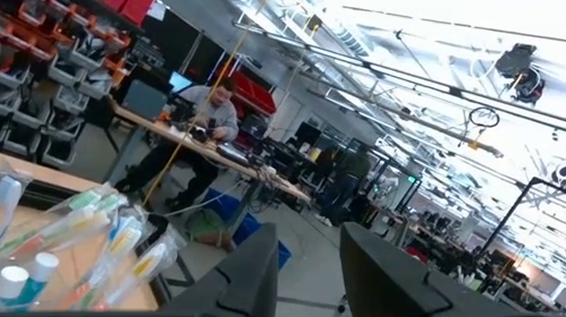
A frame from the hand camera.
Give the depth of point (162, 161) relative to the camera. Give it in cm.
It's 263.1 centimeters away.
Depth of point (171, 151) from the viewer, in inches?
102.7 inches.
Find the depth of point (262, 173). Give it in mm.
Its depth is about 2912 millimeters.
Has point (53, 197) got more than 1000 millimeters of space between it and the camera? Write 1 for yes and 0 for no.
0
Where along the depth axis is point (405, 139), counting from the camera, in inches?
Its depth is about 218.9 inches.
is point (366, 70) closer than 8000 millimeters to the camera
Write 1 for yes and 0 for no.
1
